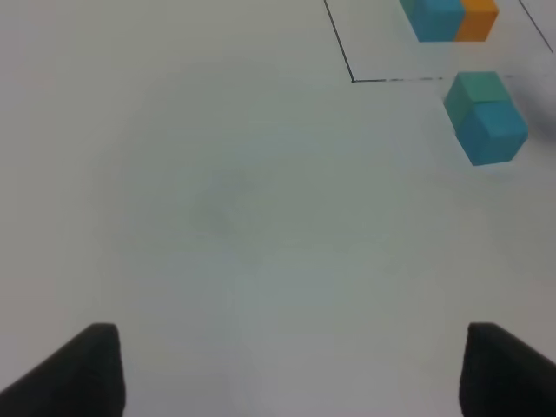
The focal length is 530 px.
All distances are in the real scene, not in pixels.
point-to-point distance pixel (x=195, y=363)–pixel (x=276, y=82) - 28.7 centimetres
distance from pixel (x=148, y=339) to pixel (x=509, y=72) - 45.7 centimetres
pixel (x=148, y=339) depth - 35.1 centimetres
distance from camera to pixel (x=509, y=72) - 56.5 centimetres
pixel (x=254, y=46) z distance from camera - 54.4 centimetres
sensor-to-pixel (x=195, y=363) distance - 34.5 centimetres
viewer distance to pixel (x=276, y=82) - 51.5 centimetres
